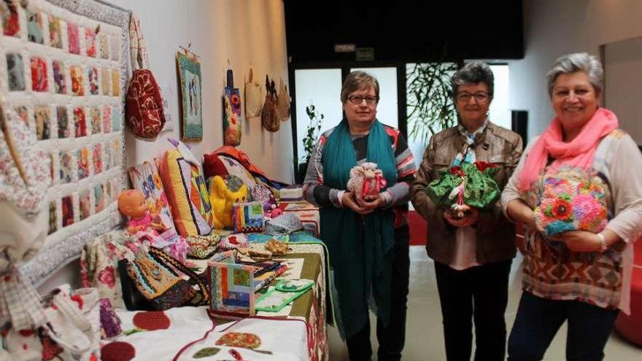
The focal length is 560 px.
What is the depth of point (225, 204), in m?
2.873
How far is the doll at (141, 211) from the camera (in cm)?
191.8
